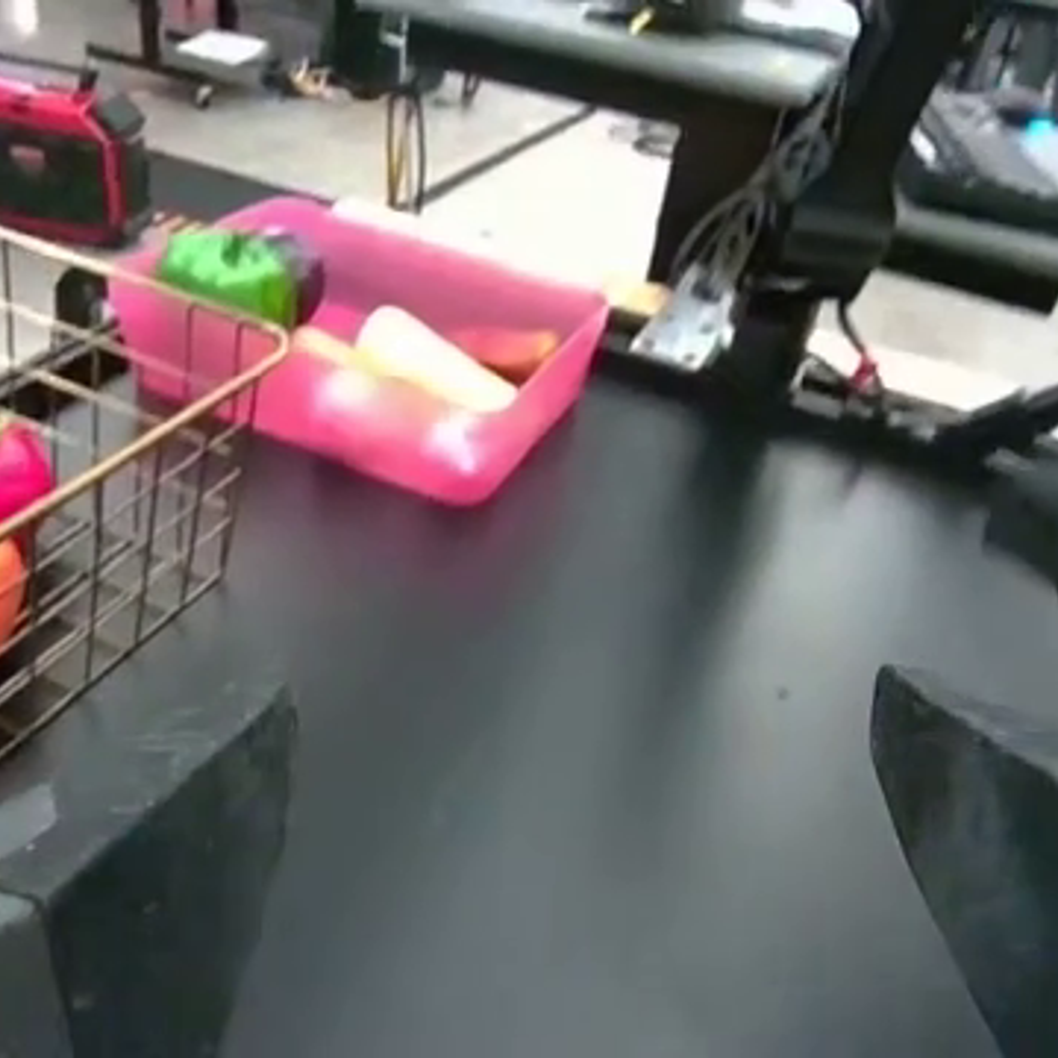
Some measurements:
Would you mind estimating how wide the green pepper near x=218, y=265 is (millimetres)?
About 75 mm across.
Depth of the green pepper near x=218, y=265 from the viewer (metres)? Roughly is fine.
0.54 m or so.
